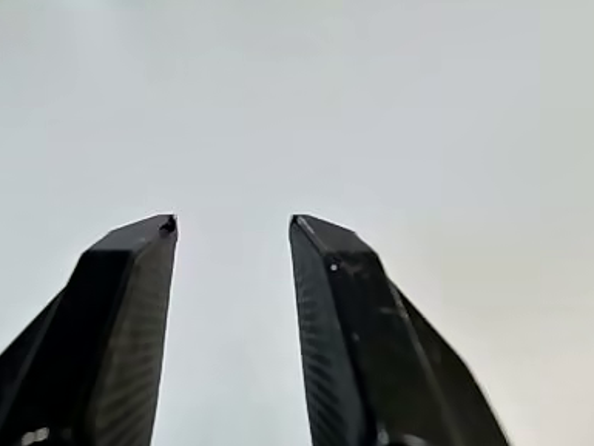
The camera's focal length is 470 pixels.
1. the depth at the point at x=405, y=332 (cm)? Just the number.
6.4
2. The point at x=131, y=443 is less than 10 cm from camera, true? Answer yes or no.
yes
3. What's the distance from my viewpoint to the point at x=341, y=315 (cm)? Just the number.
6.4
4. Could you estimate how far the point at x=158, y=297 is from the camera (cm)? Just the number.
7.9
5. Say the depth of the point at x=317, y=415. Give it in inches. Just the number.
2.8
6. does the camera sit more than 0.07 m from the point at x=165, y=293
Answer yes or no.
yes
